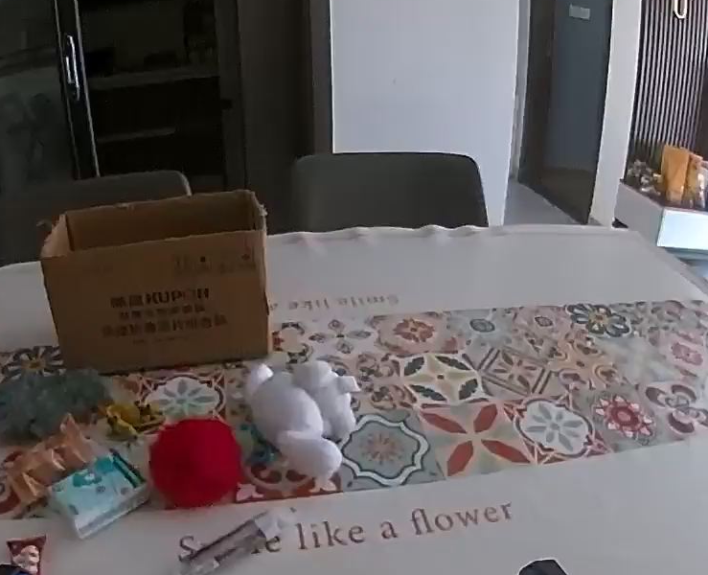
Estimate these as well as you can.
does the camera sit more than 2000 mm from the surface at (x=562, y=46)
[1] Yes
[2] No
1
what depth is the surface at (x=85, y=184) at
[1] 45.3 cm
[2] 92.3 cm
2
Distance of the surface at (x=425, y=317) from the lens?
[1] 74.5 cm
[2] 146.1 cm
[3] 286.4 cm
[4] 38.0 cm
1
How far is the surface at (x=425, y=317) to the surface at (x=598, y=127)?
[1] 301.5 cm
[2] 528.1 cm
1
